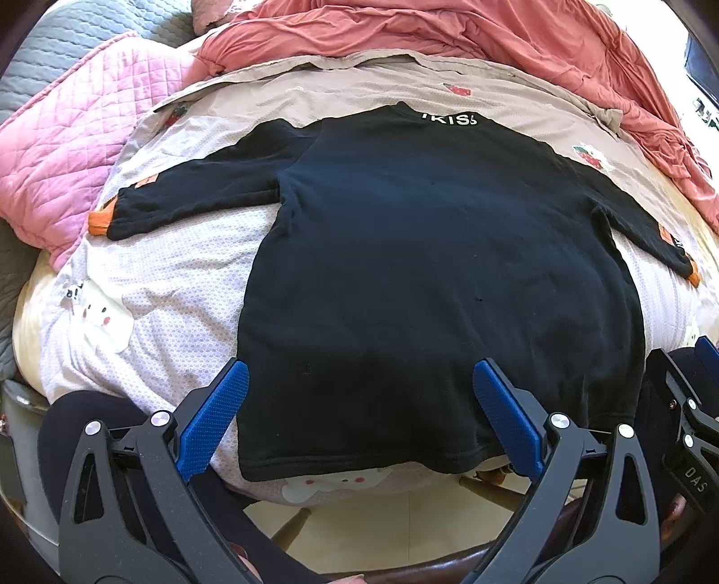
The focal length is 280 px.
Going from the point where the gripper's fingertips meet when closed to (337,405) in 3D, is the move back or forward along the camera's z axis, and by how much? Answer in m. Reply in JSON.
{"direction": "forward", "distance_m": 0.042}

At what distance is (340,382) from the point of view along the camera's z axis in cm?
17.6

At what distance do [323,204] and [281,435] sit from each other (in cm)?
20.1

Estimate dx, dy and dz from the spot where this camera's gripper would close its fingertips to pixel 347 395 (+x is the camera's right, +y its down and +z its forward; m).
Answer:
(-0.008, 0.037, 0.044)

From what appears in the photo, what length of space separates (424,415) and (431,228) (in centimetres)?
15.9

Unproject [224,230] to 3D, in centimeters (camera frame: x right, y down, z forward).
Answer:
(-13.8, -5.9, 25.7)

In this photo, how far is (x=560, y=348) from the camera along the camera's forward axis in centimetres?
18.9

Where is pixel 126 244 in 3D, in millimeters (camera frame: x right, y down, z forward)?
(-298, -55, 259)

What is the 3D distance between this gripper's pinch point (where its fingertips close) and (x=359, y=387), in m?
0.055

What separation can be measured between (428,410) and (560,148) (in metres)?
0.481

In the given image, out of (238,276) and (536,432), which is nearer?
(536,432)

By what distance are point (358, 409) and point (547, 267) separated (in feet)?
0.715

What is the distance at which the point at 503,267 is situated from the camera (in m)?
0.225

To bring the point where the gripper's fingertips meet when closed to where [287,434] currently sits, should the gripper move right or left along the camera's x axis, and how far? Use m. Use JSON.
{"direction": "left", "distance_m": 0.048}

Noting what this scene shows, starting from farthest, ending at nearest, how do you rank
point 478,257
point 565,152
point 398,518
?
point 398,518 → point 565,152 → point 478,257

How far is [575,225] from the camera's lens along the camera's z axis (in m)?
0.256

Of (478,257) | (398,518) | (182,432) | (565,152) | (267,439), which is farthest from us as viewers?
(398,518)

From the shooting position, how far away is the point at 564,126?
1.273ft

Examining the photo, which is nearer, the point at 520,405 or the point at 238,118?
the point at 520,405

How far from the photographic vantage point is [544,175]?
11.63 inches

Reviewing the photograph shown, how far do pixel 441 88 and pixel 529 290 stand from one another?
16.70 inches

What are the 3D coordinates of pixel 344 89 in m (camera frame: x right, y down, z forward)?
(-0.025, -0.356, 0.406)

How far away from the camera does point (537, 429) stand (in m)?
0.062

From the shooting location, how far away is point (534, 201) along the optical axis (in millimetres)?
271

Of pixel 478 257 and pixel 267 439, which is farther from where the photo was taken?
pixel 478 257

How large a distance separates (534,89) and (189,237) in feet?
2.526

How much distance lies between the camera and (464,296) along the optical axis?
208 millimetres
